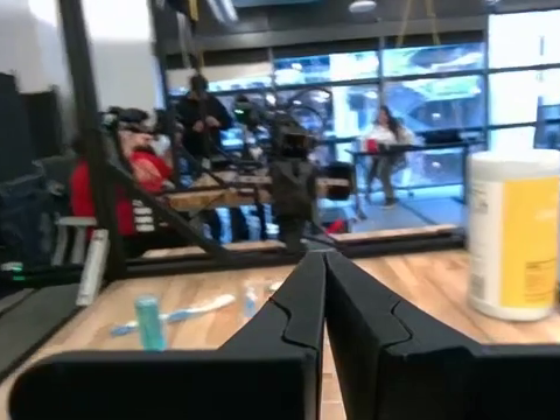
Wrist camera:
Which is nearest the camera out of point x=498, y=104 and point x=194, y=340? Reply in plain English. That would be point x=194, y=340.
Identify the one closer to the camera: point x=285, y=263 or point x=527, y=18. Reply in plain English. Point x=285, y=263 is in front.
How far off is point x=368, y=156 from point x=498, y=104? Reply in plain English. About 1804 mm, straight-line.
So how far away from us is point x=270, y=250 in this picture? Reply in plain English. About 799 mm from the camera.
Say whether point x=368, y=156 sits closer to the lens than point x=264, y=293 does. no
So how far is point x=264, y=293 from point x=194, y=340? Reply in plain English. About 157 mm, straight-line.
